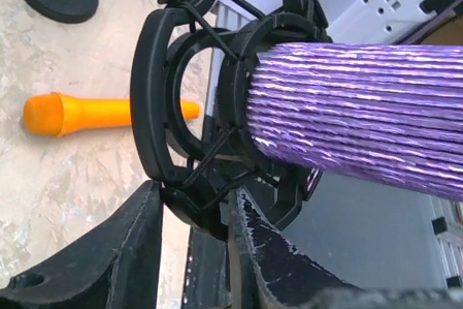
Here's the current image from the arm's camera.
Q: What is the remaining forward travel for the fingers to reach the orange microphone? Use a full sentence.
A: The gripper's remaining advance to be level with the orange microphone is 234 mm.
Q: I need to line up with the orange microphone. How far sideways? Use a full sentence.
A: The horizontal offset in the image from the tool tip to the orange microphone is 157 mm to the left.
